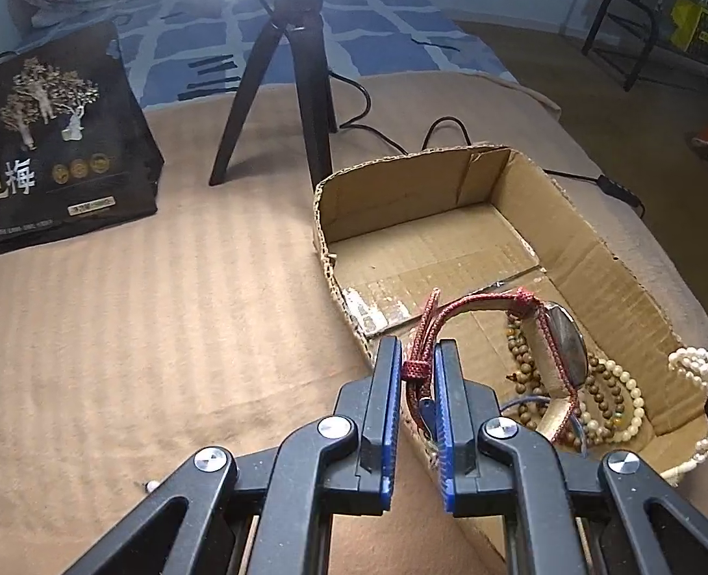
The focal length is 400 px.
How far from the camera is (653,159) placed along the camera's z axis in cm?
99.1

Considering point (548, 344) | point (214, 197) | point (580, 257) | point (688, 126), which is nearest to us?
point (548, 344)

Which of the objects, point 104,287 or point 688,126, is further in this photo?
point 688,126

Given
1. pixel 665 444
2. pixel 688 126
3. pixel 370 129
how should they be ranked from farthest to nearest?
pixel 688 126 → pixel 370 129 → pixel 665 444

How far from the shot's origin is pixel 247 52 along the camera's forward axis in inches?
19.19

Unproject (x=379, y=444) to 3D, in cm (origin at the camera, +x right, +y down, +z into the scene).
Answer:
(0.4, 3.3, 7.9)

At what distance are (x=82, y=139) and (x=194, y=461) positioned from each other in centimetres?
28.1

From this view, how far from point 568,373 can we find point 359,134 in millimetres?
324

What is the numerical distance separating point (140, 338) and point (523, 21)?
2.016m

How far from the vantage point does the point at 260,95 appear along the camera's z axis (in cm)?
39.9

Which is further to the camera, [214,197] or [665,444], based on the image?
[214,197]

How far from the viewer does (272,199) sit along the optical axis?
1.055 feet

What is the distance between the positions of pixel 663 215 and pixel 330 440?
1.166 metres

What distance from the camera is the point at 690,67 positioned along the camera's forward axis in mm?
1639

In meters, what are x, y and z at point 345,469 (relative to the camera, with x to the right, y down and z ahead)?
(-0.003, 0.037, 0.076)

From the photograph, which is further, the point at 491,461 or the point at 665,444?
the point at 665,444

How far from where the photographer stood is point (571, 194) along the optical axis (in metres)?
0.353

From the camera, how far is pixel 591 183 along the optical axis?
14.51 inches

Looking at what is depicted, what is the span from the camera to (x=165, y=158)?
340 millimetres

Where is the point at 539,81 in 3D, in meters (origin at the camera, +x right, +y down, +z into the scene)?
(0.646, -0.732, 1.178)

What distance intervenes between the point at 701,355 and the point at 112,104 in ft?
1.207

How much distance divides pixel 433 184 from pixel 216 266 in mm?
173

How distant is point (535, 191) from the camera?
278 mm
